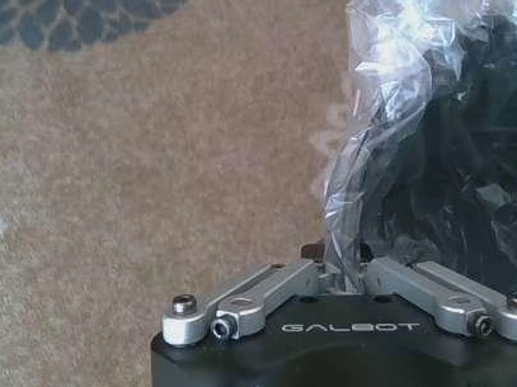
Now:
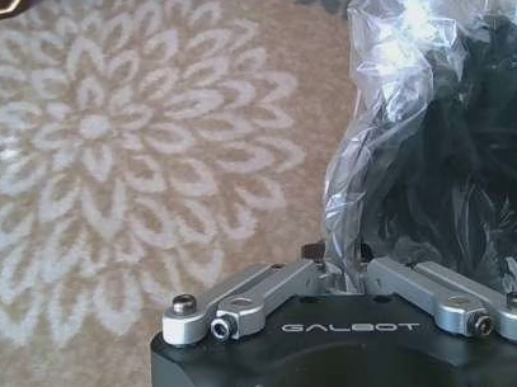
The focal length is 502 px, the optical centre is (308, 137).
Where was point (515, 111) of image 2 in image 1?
moved
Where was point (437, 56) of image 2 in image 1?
moved
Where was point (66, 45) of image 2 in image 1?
out of view
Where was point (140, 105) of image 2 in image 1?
out of view
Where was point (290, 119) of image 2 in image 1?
out of view
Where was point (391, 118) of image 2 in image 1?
moved
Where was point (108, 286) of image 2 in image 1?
out of view
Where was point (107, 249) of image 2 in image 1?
out of view
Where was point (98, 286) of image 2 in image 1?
out of view
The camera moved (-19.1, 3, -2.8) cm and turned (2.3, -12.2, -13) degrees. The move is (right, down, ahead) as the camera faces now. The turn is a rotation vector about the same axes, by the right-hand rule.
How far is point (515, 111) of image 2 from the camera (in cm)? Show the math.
In image 1: it moved, so can't triangulate
Depth by eye ≈ 21.5 cm
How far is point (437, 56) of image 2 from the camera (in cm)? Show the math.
In image 1: it moved, so can't triangulate
Depth by eye ≈ 17.8 cm
